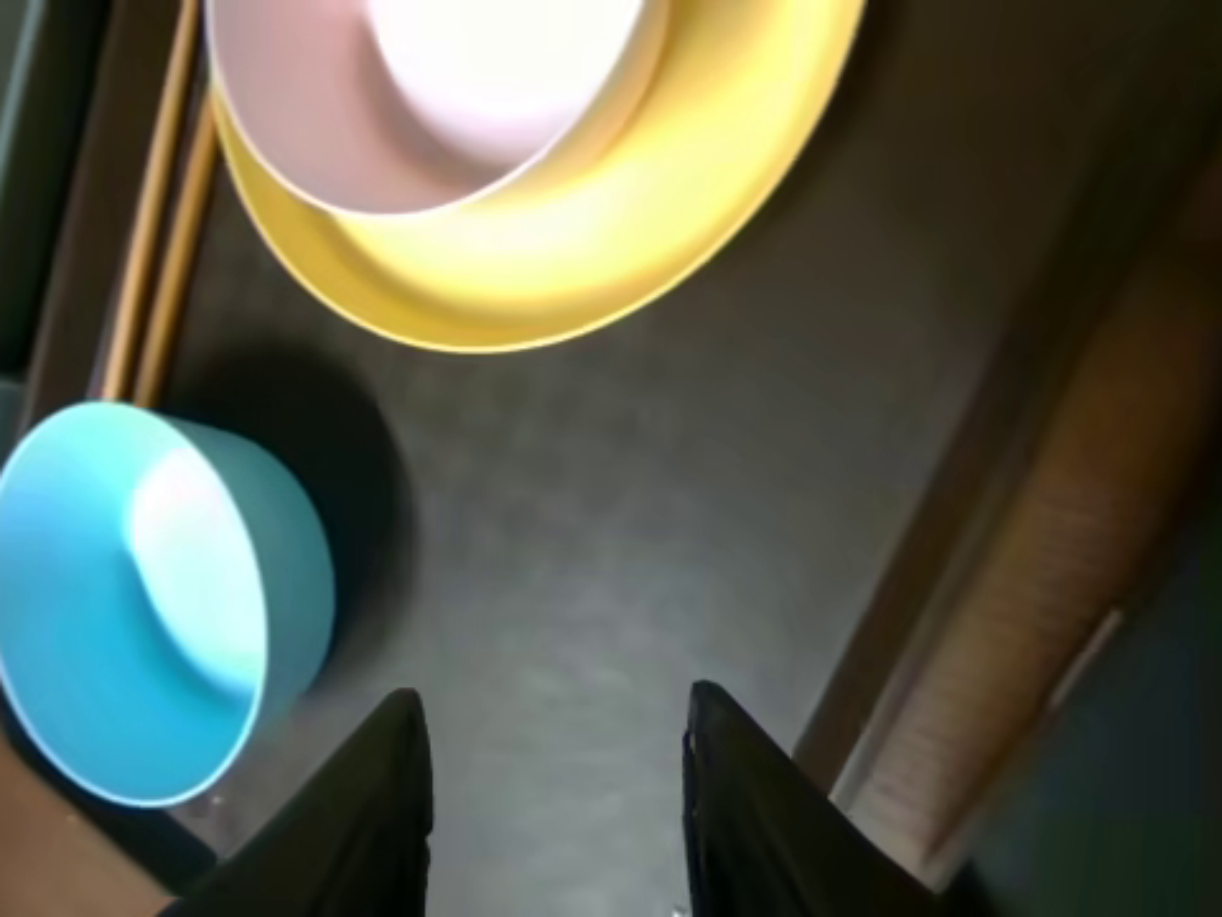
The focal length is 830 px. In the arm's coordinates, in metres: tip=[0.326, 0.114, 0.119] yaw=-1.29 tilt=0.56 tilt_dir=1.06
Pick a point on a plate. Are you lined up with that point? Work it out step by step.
Plate: at (500, 276)
Where the gripper would land: (741, 574)
Gap right in the picture: about -0.066 m
Gap up in the picture: about 0.078 m
Picture right, in the arm's axes = (cos(yaw), sin(yaw)) = (cos(-1.29), sin(-1.29)) = (0.277, -0.961)
Picture up, in the arm's axes = (-sin(yaw), cos(yaw)) = (0.961, 0.277)
Move = gap right * picture right + gap up * picture up = -0.066 * (0.277, -0.961) + 0.078 * (0.961, 0.277) = (0.057, 0.085) m
Goal = tip + move = (0.326, 0.114) + (0.057, 0.085) = (0.383, 0.199) m
Length of the move = sqrt(0.057^2 + 0.085^2) = 0.102 m
Lined up (within 0.02 m)? 0.102 >= 0.02, so no
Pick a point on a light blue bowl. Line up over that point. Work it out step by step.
Light blue bowl: at (154, 543)
Where the gripper would land: (741, 574)
Gap right in the picture: about -0.203 m
Gap up in the picture: about -0.006 m, after correcting for the viewing angle (in raw pixels, the point is above the landing spot)
Picture right, in the arm's axes = (cos(yaw), sin(yaw)) = (cos(-1.29), sin(-1.29)) = (0.277, -0.961)
Picture up, in the arm's axes = (-sin(yaw), cos(yaw)) = (0.961, 0.277)
Move = gap right * picture right + gap up * picture up = -0.203 * (0.277, -0.961) + (-0.006) * (0.961, 0.277) = (-0.062, 0.193) m
Goal = tip + move = (0.326, 0.114) + (-0.062, 0.193) = (0.264, 0.307) m
Length of the move = sqrt((-0.062)^2 + 0.193^2) = 0.203 m
Lined up before the move (within 0.02 m)? 0.203 >= 0.02, so no
